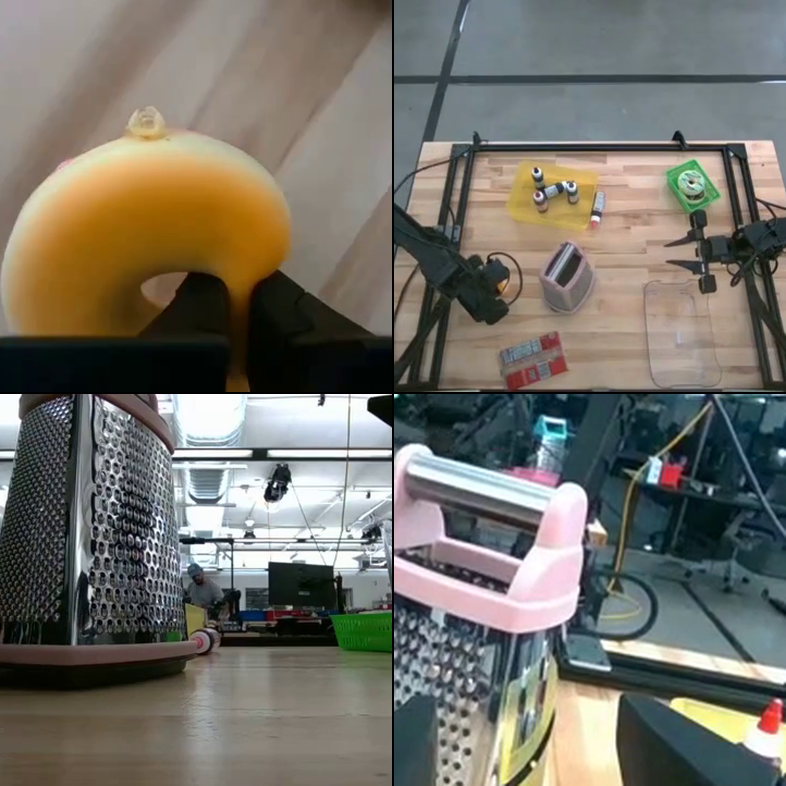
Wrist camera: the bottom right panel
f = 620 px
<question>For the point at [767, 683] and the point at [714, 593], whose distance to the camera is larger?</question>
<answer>My answer is the point at [714, 593].</answer>
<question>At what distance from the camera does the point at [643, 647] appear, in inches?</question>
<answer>34.9 in from the camera.</answer>
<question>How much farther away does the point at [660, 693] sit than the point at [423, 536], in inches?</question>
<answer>It's 15.5 in farther away.</answer>
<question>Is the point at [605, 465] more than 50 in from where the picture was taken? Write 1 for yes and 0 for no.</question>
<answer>0</answer>
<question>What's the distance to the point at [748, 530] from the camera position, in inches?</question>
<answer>I'd say 201.4 in.</answer>
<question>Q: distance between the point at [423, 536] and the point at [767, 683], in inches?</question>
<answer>Estimated: 23.8 in.</answer>
